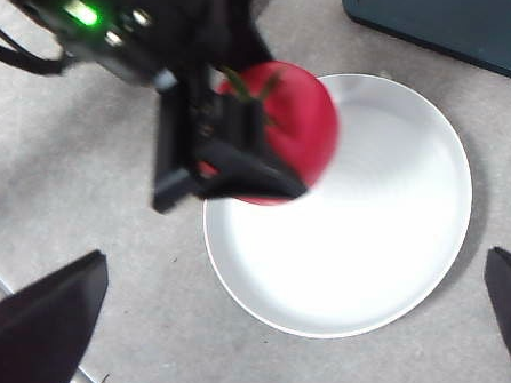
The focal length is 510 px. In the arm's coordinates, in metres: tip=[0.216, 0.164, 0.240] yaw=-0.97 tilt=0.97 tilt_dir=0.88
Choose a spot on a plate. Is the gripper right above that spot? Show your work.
Plate: at (377, 257)
Going straight down, the gripper lands at: (436, 377)
Gap right in the picture ≈ -0.026 m
Gap up in the picture ≈ 0.070 m
Picture right, in the arm's axes = (cos(yaw), sin(yaw)) = (cos(-0.97), sin(-0.97)) = (0.565, -0.825)
Picture up, in the arm's axes = (-sin(yaw), cos(yaw)) = (0.825, 0.565)
Move = gap right * picture right + gap up * picture up = -0.026 * (0.565, -0.825) + 0.070 * (0.825, 0.565) = (0.043, 0.061) m
New position = tip + move = (0.216, 0.164) + (0.043, 0.061) = (0.259, 0.225) m
Length of the move = sqrt(0.043^2 + 0.061^2) = 0.075 m
Lined up (within 0.02 m)? 0.075 >= 0.02, so no
